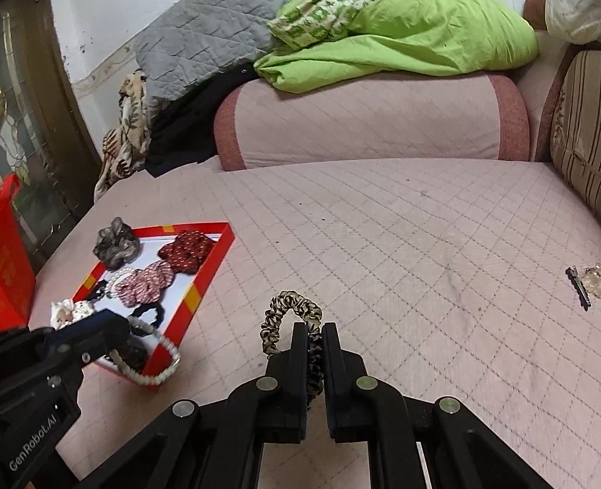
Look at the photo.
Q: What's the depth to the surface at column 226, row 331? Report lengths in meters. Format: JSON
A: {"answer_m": 0.281}
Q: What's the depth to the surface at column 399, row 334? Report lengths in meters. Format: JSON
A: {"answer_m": 0.236}
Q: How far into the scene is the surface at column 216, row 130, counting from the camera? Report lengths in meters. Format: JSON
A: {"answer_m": 0.656}
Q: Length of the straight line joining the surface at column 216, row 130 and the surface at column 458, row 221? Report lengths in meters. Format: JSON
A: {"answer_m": 0.618}
